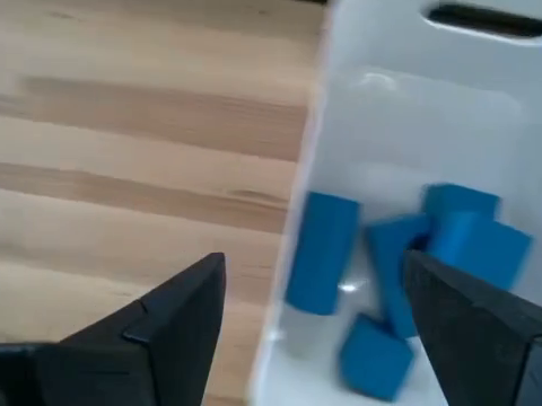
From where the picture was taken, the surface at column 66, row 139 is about 228 mm away.
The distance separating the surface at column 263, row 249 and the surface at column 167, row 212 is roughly 63 mm.
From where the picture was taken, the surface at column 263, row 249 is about 222 mm away.
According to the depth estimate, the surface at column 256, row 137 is 223 mm from the camera.
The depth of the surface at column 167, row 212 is 225 mm.
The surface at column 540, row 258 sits 188 mm from the camera.
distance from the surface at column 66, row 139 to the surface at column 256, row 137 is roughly 117 mm
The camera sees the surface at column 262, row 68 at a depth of 223 mm.
